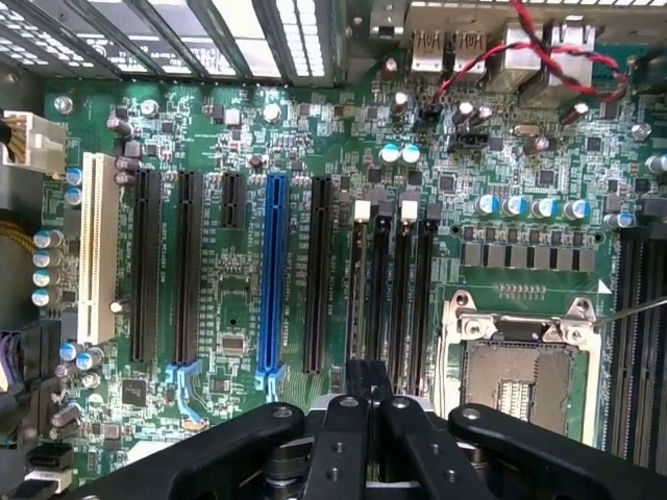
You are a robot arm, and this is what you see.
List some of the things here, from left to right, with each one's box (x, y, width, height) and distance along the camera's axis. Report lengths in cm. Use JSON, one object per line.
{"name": "white power connector", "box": [2, 111, 66, 67], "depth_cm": 17.7}
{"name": "silver capacitor", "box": [32, 249, 32, 19], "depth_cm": 18.8}
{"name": "silver capacitor", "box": [33, 229, 32, 20], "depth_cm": 18.8}
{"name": "green motherboard", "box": [46, 69, 615, 415], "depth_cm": 18.3}
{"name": "silver capacitor", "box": [51, 403, 31, 24], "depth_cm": 19.4}
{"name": "white expansion slot", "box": [77, 152, 42, 193], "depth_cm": 18.0}
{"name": "silver capacitor", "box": [106, 117, 27, 22], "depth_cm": 18.7}
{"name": "black expansion slot", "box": [129, 169, 33, 193], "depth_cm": 18.7}
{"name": "black expansion slot", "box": [173, 172, 30, 192], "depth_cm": 18.5}
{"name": "black expansion slot", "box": [220, 172, 27, 57], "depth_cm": 18.5}
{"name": "blue expansion slot", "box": [255, 174, 34, 228], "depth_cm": 18.6}
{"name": "black expansion slot", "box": [303, 176, 31, 197], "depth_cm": 18.6}
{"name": "black memory slot", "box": [346, 222, 22, 137], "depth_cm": 19.2}
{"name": "black memory slot", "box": [366, 216, 25, 144], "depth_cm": 18.8}
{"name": "black memory slot", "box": [388, 225, 25, 168], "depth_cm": 18.6}
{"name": "silver capacitor", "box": [390, 92, 19, 25], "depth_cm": 17.8}
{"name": "black memory slot", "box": [407, 221, 31, 175], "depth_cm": 17.9}
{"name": "silver capacitor", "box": [451, 101, 24, 25], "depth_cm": 17.8}
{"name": "black expansion slot", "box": [607, 236, 60, 238], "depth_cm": 19.0}
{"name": "silver capacitor", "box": [645, 154, 22, 21], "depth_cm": 18.4}

